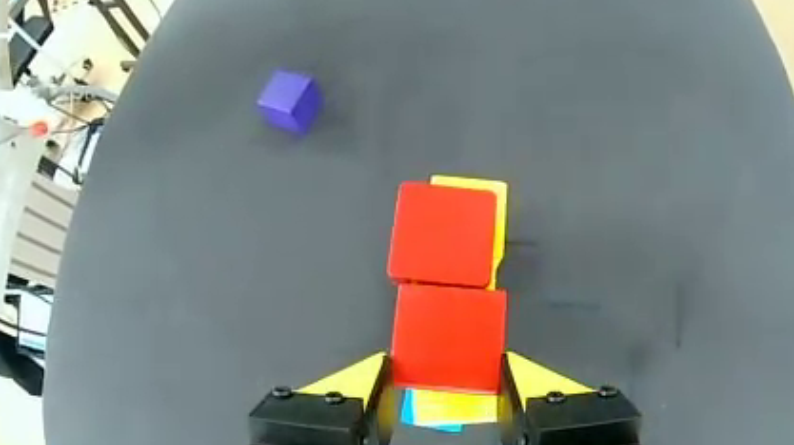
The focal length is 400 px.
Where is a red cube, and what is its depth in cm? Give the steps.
Location: (450, 329)
Edges: (392, 333), (502, 343)
Size in the image = √((502 - 392)² + (343 - 333)²) = 110 px
Actual size ≈ 3.2 cm
Depth = focal length × actual size / size in the image = 400 × 3.2 / 110 = 11.6 cm
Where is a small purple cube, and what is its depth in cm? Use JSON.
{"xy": [288, 101], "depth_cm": 23.9}
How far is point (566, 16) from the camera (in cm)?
30.7
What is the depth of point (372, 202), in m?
0.248
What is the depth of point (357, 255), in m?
0.236
